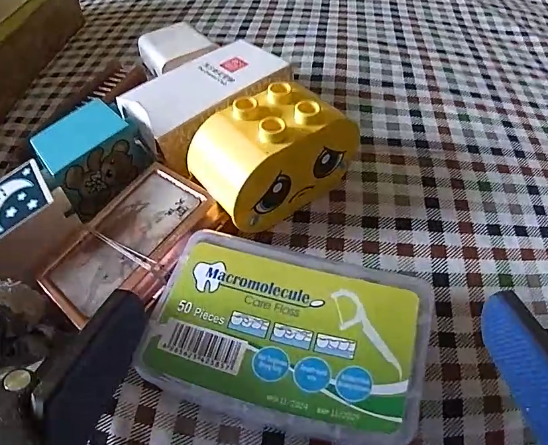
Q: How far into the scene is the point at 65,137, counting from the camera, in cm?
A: The point at 65,137 sits about 15.1 centimeters away.
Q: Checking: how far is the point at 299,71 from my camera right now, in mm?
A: I'd estimate 223 millimeters.
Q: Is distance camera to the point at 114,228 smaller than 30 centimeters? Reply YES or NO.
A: YES
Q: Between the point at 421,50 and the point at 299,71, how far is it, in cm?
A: About 8.8 centimeters, straight-line.
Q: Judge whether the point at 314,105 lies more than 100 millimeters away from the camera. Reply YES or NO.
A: YES
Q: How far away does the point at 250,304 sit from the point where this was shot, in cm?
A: Depth: 11.2 centimeters.
